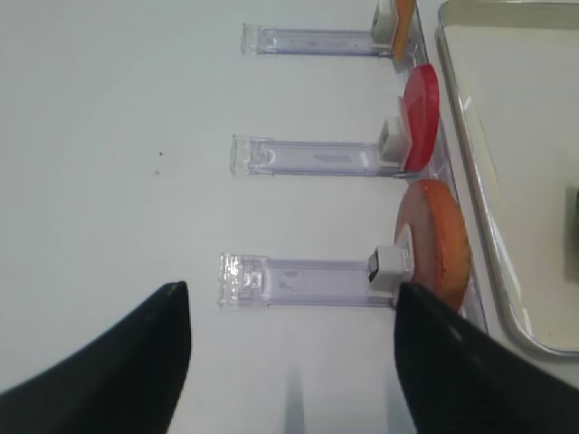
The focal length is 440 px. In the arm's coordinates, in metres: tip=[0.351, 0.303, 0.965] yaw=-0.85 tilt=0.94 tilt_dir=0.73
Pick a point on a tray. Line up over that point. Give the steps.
Tray: pixel (509, 54)
Going straight down, the gripper lands at: (295, 405)
Offset right in the image ≈ 0.227 m
Offset up in the image ≈ 0.326 m
Image right, in the arm's axes = (cos(yaw), sin(yaw)) = (cos(-0.85), sin(-0.85)) = (0.660, -0.751)
Image up, in the arm's axes = (-sin(yaw), cos(yaw)) = (0.751, 0.660)
Move = offset right × image right + offset up × image up = 0.227 × (0.660, -0.751) + 0.326 × (0.751, 0.660) = (0.395, 0.045) m
New position = tip + move = (0.351, 0.303) + (0.395, 0.045) = (0.746, 0.348) m
Length of the move = √(0.395² + 0.045²) = 0.398 m
Lined up already (within 0.02 m)? 0.398 ≥ 0.02, so no
